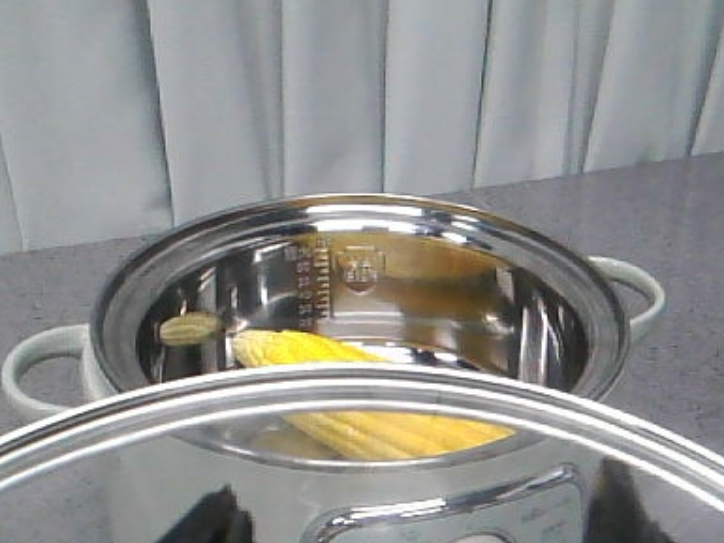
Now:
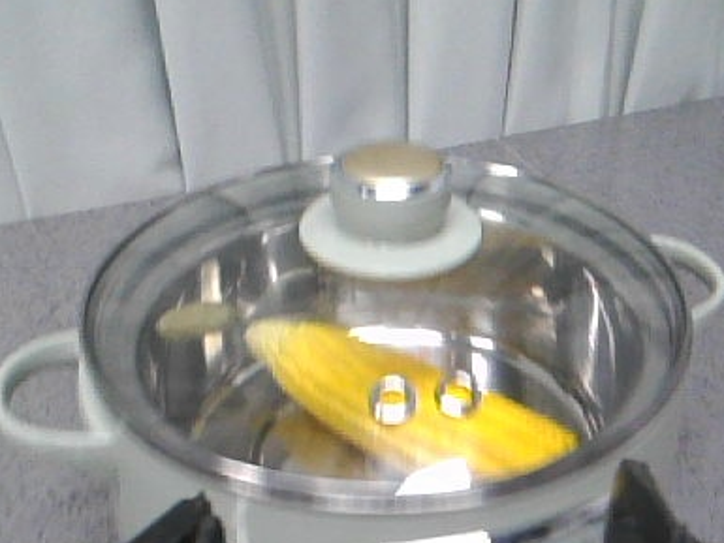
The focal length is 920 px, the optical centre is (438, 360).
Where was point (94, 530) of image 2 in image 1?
[88, 530]
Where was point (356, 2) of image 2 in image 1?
[338, 61]
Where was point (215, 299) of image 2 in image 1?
[209, 309]
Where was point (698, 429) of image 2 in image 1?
hidden
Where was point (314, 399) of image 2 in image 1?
hidden
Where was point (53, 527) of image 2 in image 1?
[45, 520]
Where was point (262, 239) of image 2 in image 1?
[250, 255]
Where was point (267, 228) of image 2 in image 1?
[255, 245]
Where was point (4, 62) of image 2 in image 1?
[11, 104]
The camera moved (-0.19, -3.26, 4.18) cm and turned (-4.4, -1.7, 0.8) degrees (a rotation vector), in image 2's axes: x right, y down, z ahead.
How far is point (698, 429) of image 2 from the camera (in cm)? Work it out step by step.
In image 1: hidden, so can't triangulate
Estimated depth ~ 51.3 cm
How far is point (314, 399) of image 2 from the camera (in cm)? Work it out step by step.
In image 1: hidden, so can't triangulate
Estimated depth ~ 40.6 cm
